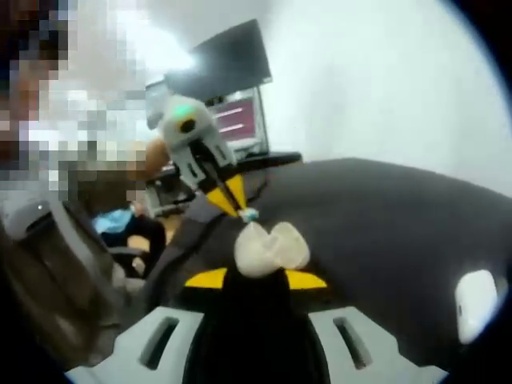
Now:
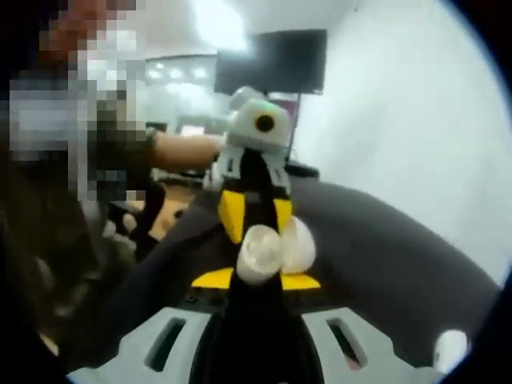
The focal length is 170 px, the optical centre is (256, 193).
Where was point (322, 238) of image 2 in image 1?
[308, 217]
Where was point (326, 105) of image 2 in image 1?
[284, 88]
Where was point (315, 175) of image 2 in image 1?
[298, 159]
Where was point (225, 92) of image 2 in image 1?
hidden
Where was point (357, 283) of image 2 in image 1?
[353, 250]
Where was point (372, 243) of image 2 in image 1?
[364, 204]
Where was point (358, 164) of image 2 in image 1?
[333, 133]
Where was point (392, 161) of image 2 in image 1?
[364, 117]
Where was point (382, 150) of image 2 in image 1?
[350, 110]
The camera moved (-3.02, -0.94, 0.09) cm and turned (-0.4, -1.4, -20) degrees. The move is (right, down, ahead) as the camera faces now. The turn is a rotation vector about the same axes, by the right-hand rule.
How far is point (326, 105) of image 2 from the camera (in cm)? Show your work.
Match in image 1: (284, 88)
Lens distortion: too large to triangulate
Depth by eye ≈ 124.9 cm
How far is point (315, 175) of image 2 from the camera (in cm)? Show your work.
Match in image 1: (298, 159)
Lens distortion: small
With the camera's turn undone = (298, 159) rotated by (0.4, 1.4, 20) degrees = (312, 175)
Shift in x = 312 - 315 = -3 px, too small to triangulate
Depth by eye ≈ 136.8 cm
